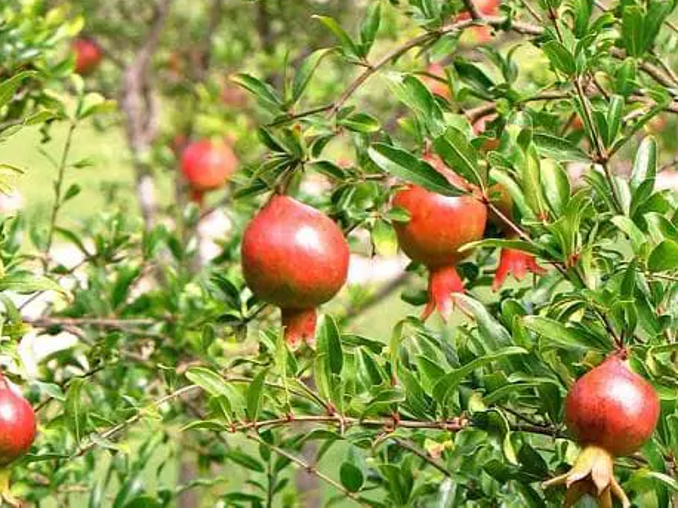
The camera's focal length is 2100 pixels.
**Judging from the image, how far is the pomegranate at [438, 236] from the point at [480, 405]?**
~120 mm

**Give the 3D distance separating the point at [304, 298] and the point at [530, 344].**
~138 mm

**Judge whether the pomegranate at [438, 236] lies more than 500 mm away from the camera. Return a boolean.**
True

**How far off is the point at [530, 344] from whoever took this picture?**
~1035 mm

